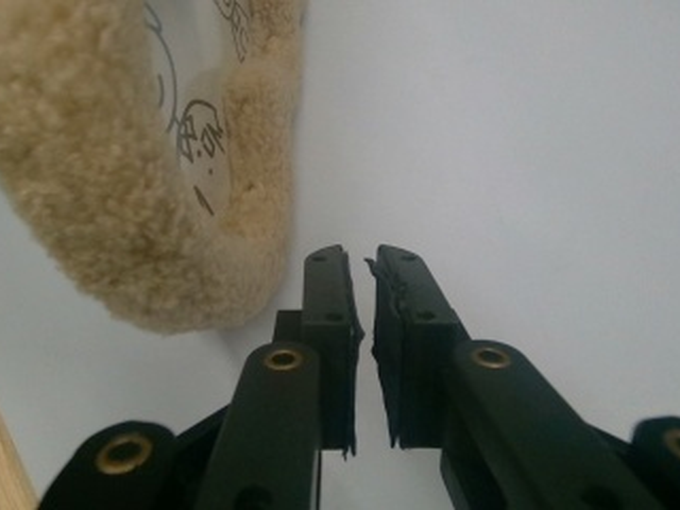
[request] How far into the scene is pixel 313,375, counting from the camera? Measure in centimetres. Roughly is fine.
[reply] 7
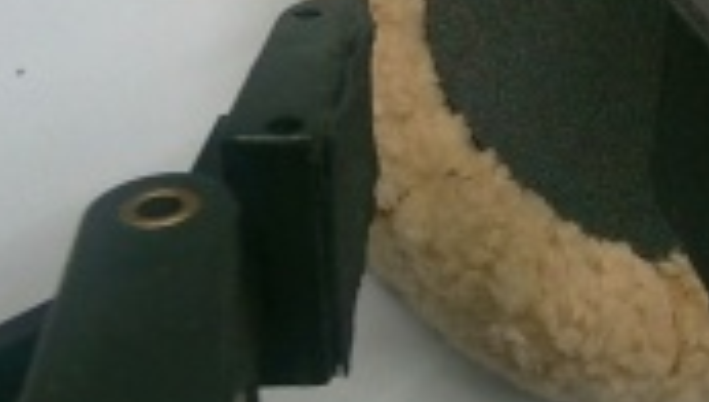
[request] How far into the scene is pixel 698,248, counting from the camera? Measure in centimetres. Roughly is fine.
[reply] 10
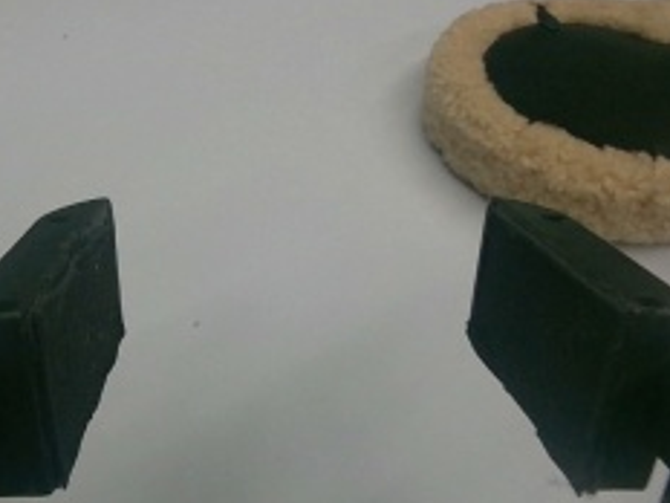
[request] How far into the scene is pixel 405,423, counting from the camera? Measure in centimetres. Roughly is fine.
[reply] 17
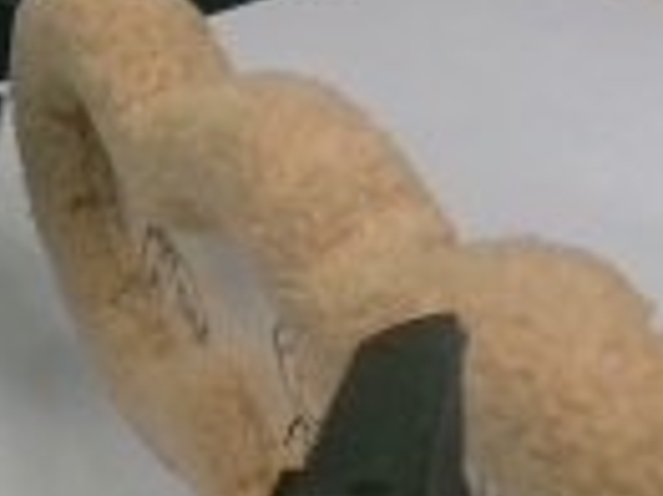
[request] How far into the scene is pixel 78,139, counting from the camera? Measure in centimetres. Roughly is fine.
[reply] 32
